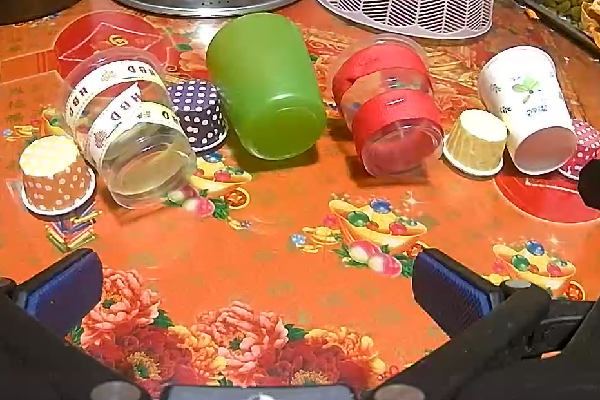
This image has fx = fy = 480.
Swiping on a touchscreen showing this image from the green cup at pixel (x=265, y=86) straight over to the white paper cup at pixel (x=529, y=108), would the swipe go right or left?
Answer: right
A point one quarter of the way from the green cup at pixel (x=265, y=86) toward the white paper cup at pixel (x=529, y=108) lies on which side of the green cup at pixel (x=265, y=86), left or right?
Answer: right
